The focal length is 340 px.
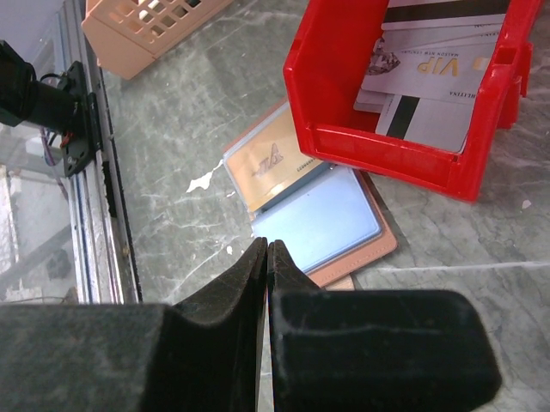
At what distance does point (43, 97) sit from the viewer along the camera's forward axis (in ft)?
1.535

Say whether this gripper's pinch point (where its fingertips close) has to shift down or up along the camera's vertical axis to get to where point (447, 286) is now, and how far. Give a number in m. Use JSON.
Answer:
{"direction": "down", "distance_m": 0.034}

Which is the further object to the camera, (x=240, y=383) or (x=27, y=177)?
(x=27, y=177)

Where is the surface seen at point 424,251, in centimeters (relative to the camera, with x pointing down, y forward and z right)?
(3.1, 21.8, 9.3)

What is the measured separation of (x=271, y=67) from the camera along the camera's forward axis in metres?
0.321

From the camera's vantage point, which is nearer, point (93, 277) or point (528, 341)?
point (528, 341)

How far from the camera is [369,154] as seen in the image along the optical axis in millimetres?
201

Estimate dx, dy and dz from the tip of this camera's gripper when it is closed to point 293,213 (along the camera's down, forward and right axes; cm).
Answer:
(-0.9, 11.4, 1.2)

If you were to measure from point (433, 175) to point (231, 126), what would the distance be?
0.703 feet

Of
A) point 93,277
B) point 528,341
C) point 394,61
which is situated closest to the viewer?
point 528,341

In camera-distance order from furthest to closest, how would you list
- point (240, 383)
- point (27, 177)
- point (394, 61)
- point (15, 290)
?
point (27, 177) → point (15, 290) → point (394, 61) → point (240, 383)

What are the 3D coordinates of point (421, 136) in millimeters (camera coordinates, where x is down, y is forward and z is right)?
(-47, 232, 96)

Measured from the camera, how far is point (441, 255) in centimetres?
21.2

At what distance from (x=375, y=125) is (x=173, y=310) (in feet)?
0.793

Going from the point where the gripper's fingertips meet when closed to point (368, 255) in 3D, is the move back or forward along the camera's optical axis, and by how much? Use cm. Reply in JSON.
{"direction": "forward", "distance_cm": 7.9}

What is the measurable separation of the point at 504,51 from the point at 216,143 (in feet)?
0.852

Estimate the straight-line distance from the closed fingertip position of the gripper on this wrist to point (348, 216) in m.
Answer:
0.101

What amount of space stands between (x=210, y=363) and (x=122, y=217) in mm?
422

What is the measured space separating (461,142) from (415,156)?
0.060 meters

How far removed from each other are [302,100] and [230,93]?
155 mm

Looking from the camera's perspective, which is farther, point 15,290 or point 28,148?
point 28,148

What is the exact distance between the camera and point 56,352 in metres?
0.031

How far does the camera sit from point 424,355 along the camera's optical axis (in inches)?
1.21

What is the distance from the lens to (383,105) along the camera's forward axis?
0.251 metres

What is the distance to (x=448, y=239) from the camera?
21.2 centimetres

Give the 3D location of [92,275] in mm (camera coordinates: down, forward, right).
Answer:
(92, 432, -244)

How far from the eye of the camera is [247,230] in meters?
0.302
